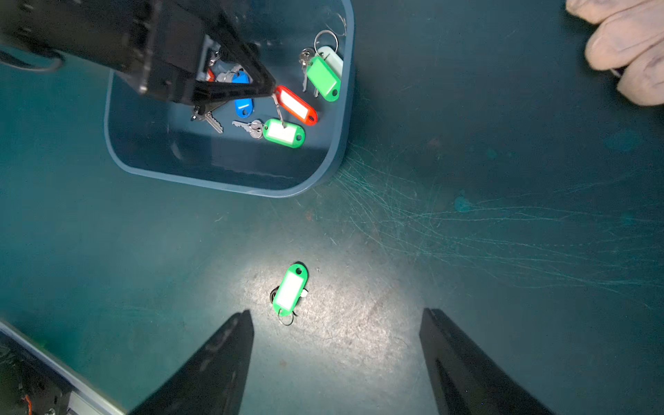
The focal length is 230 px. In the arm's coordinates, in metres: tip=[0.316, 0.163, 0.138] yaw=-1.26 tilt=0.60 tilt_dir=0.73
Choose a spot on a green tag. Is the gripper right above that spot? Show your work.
Green tag: pixel (296, 277)
Spot straight below the gripper: (374, 269)
Gap right in the image ≈ -0.077 m
Gap up in the image ≈ -0.011 m
Image right, in the arm's axes = (cos(yaw), sin(yaw)) = (cos(-1.26), sin(-1.26)) = (0.306, -0.952)
Image up, in the arm's axes = (-sin(yaw), cos(yaw)) = (0.952, 0.306)
Move = gap right × image right + gap up × image up = -0.077 × (0.306, -0.952) + (-0.011) × (0.952, 0.306) = (-0.034, 0.070) m
Goal = tip + move = (0.316, 0.163) + (-0.034, 0.070) = (0.282, 0.233) m
Distance to move = √((-0.034)² + 0.070²) = 0.078 m
Lined up (within 0.02 m)? 0.078 ≥ 0.02, so no
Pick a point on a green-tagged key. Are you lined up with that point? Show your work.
Green-tagged key: pixel (287, 136)
Spot straight below the gripper: (374, 269)
Gap right in the image ≈ -0.087 m
Gap up in the image ≈ 0.125 m
Image right, in the arm's axes = (cos(yaw), sin(yaw)) = (cos(-1.26), sin(-1.26)) = (0.306, -0.952)
Image up, in the arm's axes = (-sin(yaw), cos(yaw)) = (0.952, 0.306)
Move = gap right × image right + gap up × image up = -0.087 × (0.306, -0.952) + 0.125 × (0.952, 0.306) = (0.092, 0.121) m
Goal = tip + move = (0.316, 0.163) + (0.092, 0.121) = (0.408, 0.284) m
Distance to move = √(0.092² + 0.121²) = 0.152 m
Lined up (within 0.02 m)? 0.152 ≥ 0.02, so no
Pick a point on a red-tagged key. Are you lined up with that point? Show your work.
Red-tagged key: pixel (291, 101)
Spot straight below the gripper: (374, 269)
Gap right in the image ≈ -0.077 m
Gap up in the image ≈ 0.152 m
Image right, in the arm's axes = (cos(yaw), sin(yaw)) = (cos(-1.26), sin(-1.26)) = (0.306, -0.952)
Image up, in the arm's axes = (-sin(yaw), cos(yaw)) = (0.952, 0.306)
Move = gap right × image right + gap up × image up = -0.077 × (0.306, -0.952) + 0.152 × (0.952, 0.306) = (0.121, 0.120) m
Goal = tip + move = (0.316, 0.163) + (0.121, 0.120) = (0.437, 0.283) m
Distance to move = √(0.121² + 0.120²) = 0.170 m
Lined up (within 0.02 m)? 0.170 ≥ 0.02, so no
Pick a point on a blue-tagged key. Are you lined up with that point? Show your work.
Blue-tagged key: pixel (245, 111)
Spot straight below the gripper: (374, 269)
Gap right in the image ≈ -0.142 m
Gap up in the image ≈ 0.157 m
Image right, in the arm's axes = (cos(yaw), sin(yaw)) = (cos(-1.26), sin(-1.26)) = (0.306, -0.952)
Image up, in the arm's axes = (-sin(yaw), cos(yaw)) = (0.952, 0.306)
Move = gap right × image right + gap up × image up = -0.142 × (0.306, -0.952) + 0.157 × (0.952, 0.306) = (0.106, 0.183) m
Goal = tip + move = (0.316, 0.163) + (0.106, 0.183) = (0.422, 0.346) m
Distance to move = √(0.106² + 0.183²) = 0.211 m
Lined up (within 0.02 m)? 0.211 ≥ 0.02, so no
